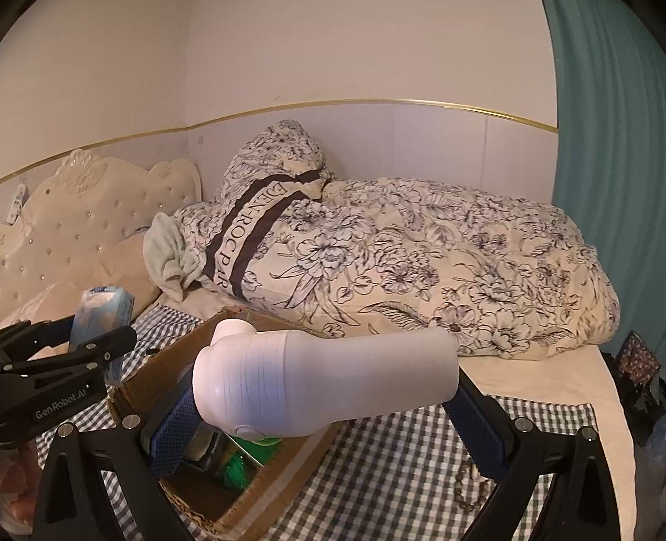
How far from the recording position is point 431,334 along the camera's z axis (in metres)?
0.097

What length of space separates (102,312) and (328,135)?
48.35 inches

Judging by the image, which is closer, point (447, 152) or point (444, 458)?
point (444, 458)

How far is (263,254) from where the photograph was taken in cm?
57.3

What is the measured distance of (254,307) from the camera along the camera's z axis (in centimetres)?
61.4

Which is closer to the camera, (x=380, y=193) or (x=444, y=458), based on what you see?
(x=444, y=458)

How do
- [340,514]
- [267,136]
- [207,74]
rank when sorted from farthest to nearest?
[207,74] → [267,136] → [340,514]

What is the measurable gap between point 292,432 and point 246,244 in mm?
543

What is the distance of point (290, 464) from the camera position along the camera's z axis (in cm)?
21.5

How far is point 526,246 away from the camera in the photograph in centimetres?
54.1

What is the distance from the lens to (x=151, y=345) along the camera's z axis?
517 mm

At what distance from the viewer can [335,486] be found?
0.284m

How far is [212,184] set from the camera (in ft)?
5.199

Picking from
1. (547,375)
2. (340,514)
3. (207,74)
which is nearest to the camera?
(340,514)

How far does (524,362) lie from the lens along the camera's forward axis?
1.496 ft

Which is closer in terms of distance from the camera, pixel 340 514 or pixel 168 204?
pixel 340 514

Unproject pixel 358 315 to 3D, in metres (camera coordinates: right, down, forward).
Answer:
(0.049, 0.085, 0.513)

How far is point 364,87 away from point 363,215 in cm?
78.5

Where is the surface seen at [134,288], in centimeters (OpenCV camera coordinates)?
(-56.3, 4.3, 62.7)

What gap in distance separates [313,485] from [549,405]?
432 millimetres

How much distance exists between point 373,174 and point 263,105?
70.7 centimetres

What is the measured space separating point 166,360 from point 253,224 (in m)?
0.358

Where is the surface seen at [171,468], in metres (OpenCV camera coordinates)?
(-0.053, 0.064, 0.060)
